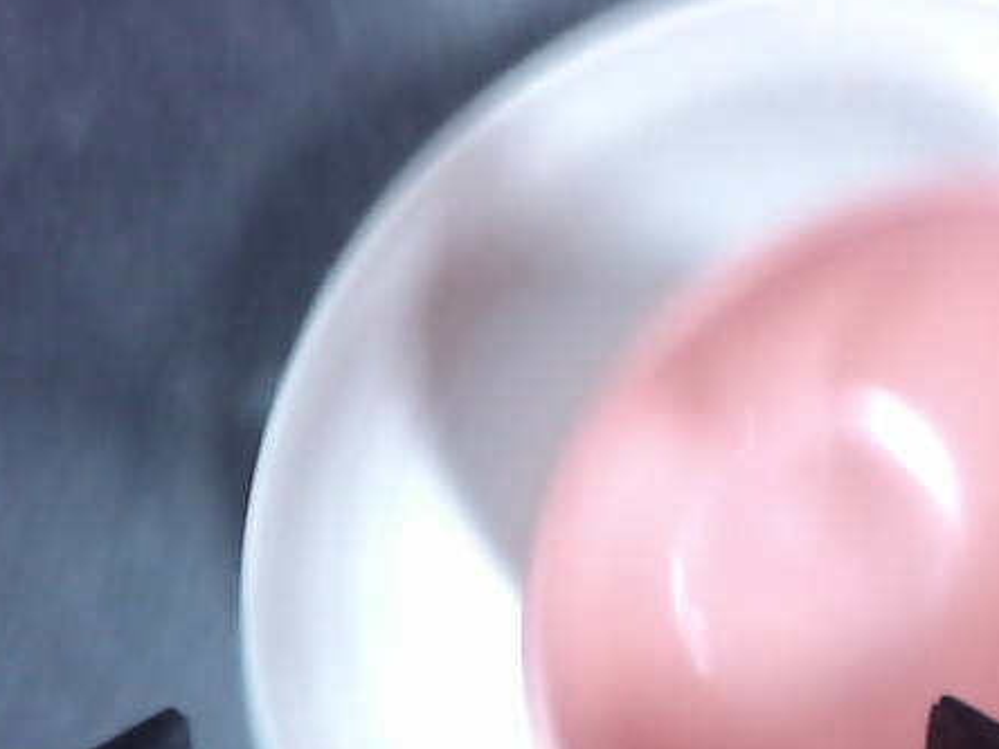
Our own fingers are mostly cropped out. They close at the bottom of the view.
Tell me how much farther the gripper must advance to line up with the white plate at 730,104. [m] 0.068
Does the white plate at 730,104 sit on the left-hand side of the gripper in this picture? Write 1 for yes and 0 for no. 0
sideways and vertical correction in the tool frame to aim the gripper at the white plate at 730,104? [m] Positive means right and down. (0.025, -0.071)
